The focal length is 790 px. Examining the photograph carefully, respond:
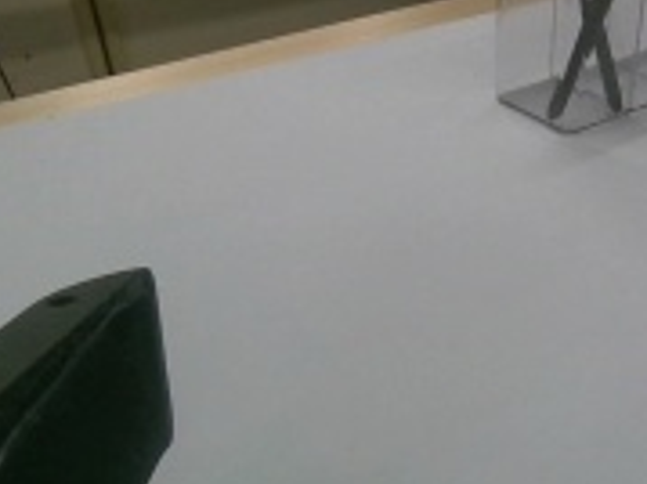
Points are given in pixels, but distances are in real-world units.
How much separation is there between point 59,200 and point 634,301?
0.240 m

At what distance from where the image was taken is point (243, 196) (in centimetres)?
34.5

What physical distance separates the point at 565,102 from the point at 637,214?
0.080 metres

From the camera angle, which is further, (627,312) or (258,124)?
(258,124)

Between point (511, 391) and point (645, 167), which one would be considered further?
point (645, 167)

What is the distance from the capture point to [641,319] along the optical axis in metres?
0.250

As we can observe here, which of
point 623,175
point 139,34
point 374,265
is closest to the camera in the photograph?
point 374,265

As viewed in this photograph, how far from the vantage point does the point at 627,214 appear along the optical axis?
11.93 inches

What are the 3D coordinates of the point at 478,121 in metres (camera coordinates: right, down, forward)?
(0.078, -0.061, 0.386)

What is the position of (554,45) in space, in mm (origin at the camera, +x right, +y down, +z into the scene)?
(108, -92, 355)

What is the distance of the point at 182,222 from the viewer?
1.086 ft

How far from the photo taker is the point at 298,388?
0.243 metres

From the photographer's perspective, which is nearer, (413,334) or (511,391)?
(511,391)

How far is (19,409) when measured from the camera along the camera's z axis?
71 mm

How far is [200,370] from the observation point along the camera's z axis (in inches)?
10.09

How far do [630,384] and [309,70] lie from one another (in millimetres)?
291

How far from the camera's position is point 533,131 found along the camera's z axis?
37.1 cm

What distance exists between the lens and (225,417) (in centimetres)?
23.7

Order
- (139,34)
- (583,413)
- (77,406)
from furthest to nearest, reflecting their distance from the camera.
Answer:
(139,34) > (583,413) > (77,406)

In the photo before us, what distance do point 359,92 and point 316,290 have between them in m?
0.176

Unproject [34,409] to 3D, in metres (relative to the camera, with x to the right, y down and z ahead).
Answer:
(-0.024, 0.014, 0.072)

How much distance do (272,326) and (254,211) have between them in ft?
0.251

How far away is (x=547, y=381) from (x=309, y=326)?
8.1cm
